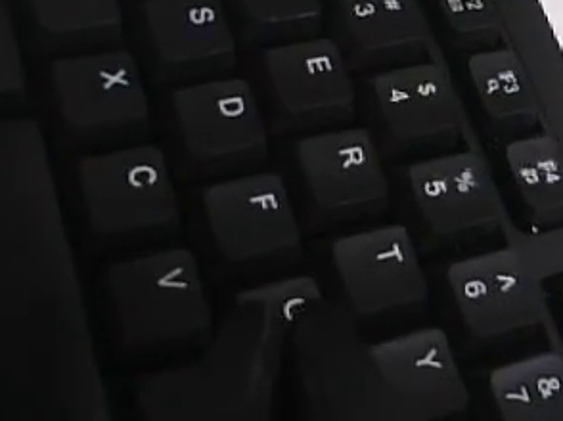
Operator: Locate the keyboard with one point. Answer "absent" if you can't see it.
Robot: <46, 215>
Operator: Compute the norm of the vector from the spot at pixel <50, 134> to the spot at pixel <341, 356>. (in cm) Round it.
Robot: I get 8 cm.
